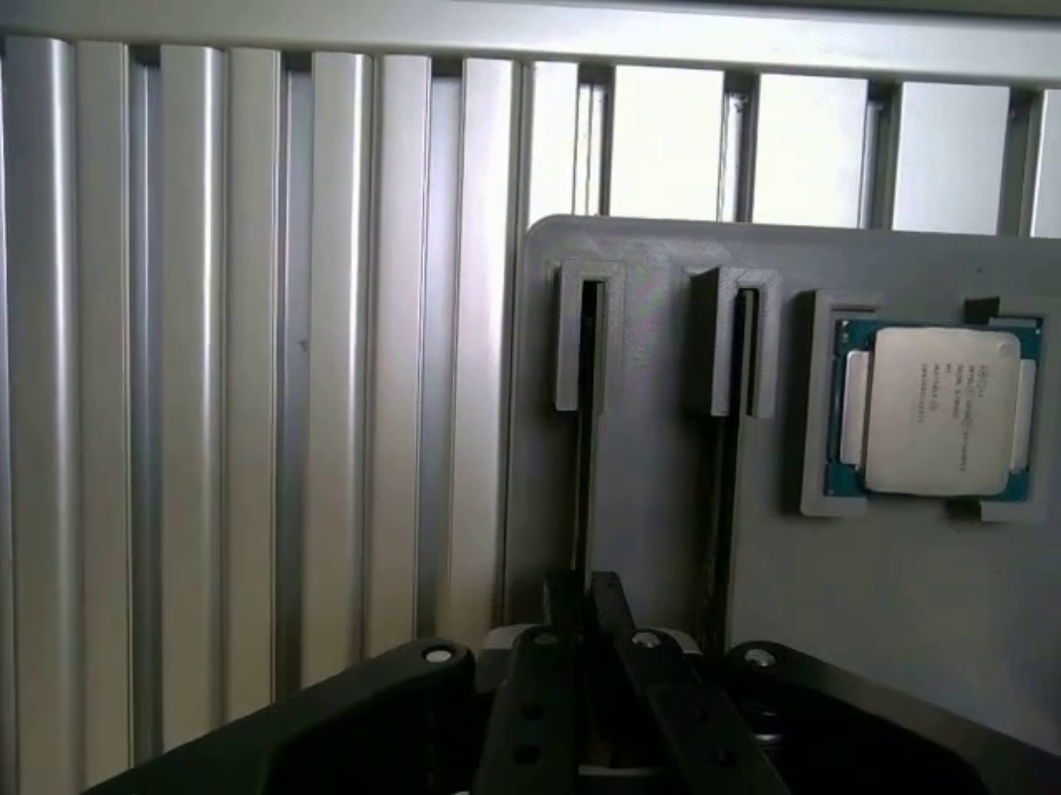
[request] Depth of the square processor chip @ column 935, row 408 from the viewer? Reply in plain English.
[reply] The square processor chip @ column 935, row 408 lies at roughly 16.2 cm from the camera.
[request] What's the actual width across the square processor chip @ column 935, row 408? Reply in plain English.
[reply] The span of the square processor chip @ column 935, row 408 from edge to edge is 5.0 cm.
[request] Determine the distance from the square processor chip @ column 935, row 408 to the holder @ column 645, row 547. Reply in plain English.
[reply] The distance of the square processor chip @ column 935, row 408 from the holder @ column 645, row 547 is about 8.1 cm.
